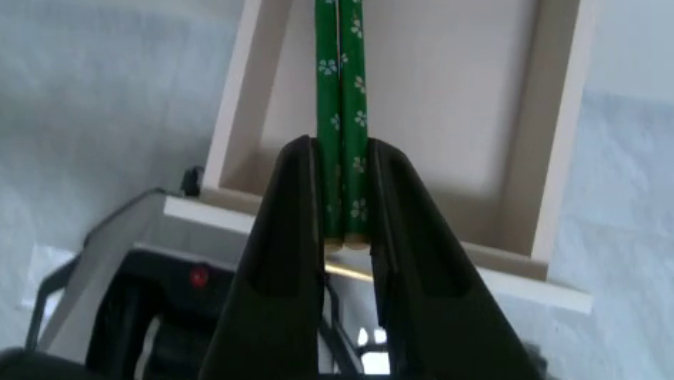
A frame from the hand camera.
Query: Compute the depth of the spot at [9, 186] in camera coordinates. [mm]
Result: 1054
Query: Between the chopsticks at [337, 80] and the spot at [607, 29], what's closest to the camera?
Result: chopsticks at [337, 80]
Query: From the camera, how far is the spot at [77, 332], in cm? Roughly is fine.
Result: 72
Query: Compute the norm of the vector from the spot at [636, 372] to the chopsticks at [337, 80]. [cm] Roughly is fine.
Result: 109
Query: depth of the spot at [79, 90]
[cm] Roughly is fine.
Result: 102
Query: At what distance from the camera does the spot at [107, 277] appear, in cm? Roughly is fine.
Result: 72
